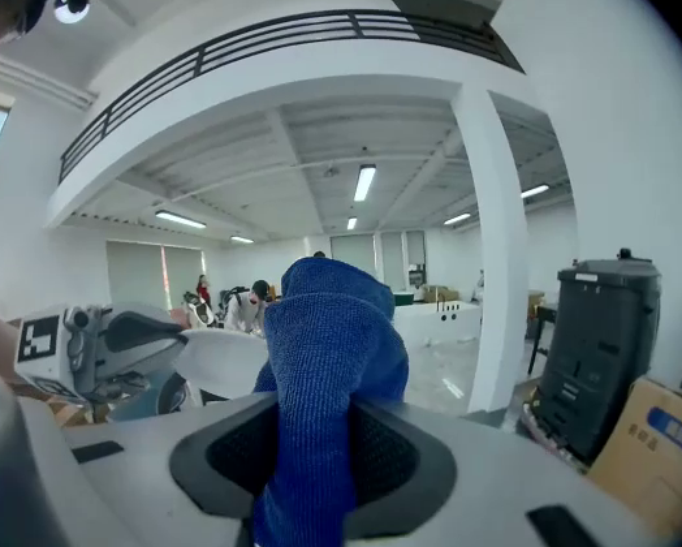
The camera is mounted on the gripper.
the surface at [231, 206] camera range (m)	3.4
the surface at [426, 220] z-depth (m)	5.4
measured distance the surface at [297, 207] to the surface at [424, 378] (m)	3.9
